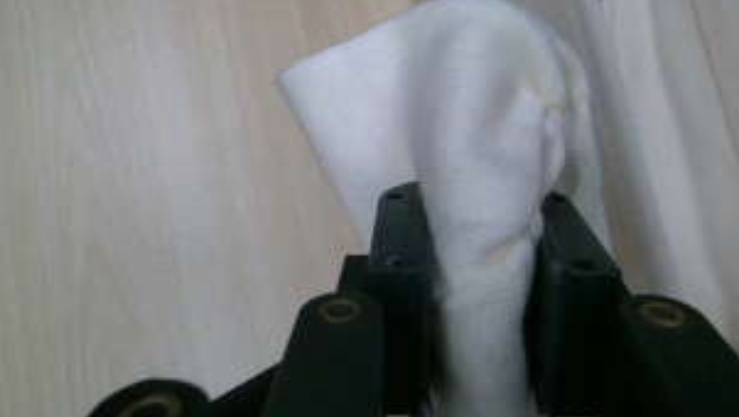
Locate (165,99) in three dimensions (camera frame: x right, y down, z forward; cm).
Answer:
(-9.7, -5.3, 26.4)

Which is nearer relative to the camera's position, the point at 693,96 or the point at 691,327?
the point at 691,327

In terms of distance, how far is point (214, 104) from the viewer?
10.33 inches

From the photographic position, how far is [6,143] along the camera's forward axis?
265 millimetres

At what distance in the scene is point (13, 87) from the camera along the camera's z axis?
0.877 ft

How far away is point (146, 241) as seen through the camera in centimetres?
25.7

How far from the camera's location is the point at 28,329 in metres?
0.255

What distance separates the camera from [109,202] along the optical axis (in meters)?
0.260

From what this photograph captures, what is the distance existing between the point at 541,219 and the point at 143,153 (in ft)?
0.732

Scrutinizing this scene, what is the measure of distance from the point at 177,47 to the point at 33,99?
0.236ft

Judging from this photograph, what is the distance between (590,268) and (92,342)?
243mm

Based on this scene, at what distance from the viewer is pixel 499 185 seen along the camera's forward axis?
82 mm

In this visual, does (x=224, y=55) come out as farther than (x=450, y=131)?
Yes

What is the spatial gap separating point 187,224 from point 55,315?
0.070 m

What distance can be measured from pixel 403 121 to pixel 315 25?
0.183 m

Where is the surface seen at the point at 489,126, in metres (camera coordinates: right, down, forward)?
(0.020, -0.013, 0.085)

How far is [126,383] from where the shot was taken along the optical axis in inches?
9.87

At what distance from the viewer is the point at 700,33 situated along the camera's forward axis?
24.1 cm

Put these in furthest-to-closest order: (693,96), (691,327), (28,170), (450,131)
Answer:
(28,170) > (693,96) > (450,131) > (691,327)

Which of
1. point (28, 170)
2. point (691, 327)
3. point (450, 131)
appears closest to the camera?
point (691, 327)

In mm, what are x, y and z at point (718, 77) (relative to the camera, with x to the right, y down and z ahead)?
(166, -62, 236)

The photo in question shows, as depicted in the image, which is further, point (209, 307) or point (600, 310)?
point (209, 307)

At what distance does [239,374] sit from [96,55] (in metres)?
0.167
